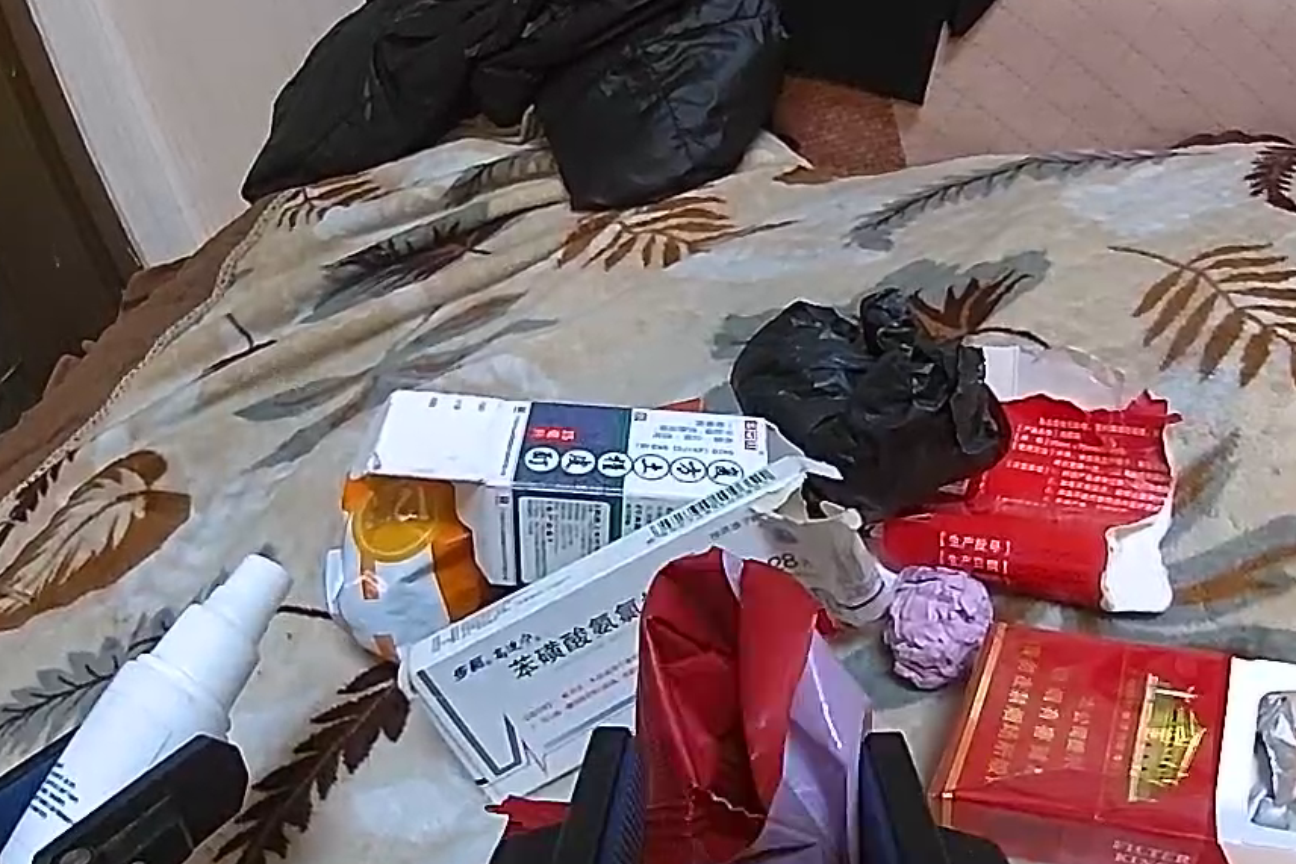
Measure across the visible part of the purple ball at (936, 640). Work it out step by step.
True size ≈ 3.2 cm
Opposite edges: (931, 690), (943, 571)
Size in the image = √((943 - 931)² + (690 - 571)²) = 120 px
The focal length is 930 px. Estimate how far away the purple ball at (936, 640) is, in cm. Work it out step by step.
Depth = focal length × true size / size in the image = 930 × 3.2 / 120 = 24.8 cm
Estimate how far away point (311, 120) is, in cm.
67.2
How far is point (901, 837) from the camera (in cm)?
9.4
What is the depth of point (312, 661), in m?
0.29
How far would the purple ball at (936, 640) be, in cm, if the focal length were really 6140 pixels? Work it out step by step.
Depth = focal length × true size / size in the image = 6140 × 3.2 / 120 = 163.7 cm
